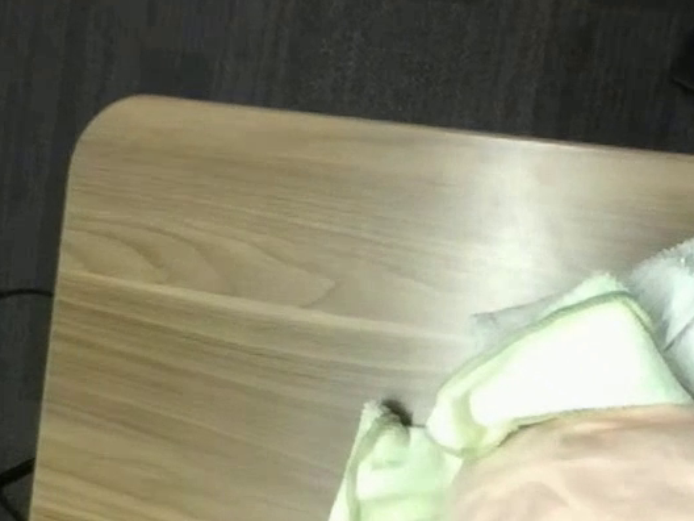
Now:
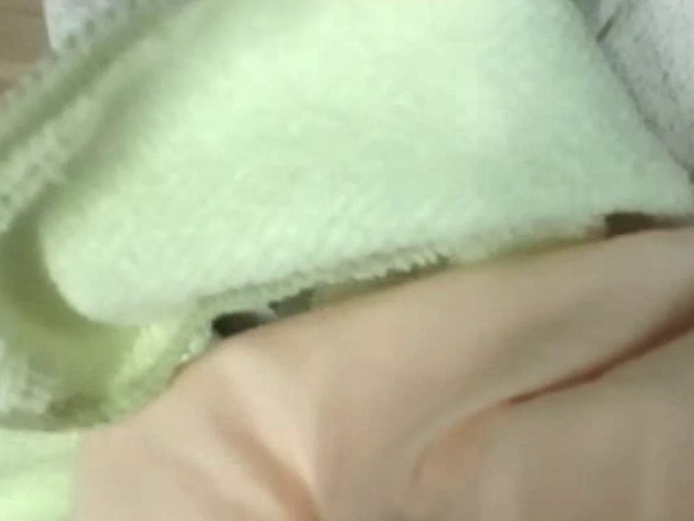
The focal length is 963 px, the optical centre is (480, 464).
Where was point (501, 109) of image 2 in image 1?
[626, 374]
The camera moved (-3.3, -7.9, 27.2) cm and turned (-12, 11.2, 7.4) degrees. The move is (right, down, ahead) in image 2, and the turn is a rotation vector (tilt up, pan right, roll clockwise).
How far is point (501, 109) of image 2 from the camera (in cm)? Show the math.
In image 1: (626, 374)
Lens distortion: small
Without the rotation = (626, 374) rotated by (12, -11.2, -7.4) degrees = (412, 158)
Shift in x = 412 - 501 = -89 px
Pixels from centre = 412 - 480 = -68 px
Depth = (focal length * move right - pixels from centre * move ahead) / shift = (963 * (-3.3) - (-68) * 27.2) / (-89) = (-3177.9 - (-1849.6)) / (-89) = -1328.3 / (-89) = 14.9 cm
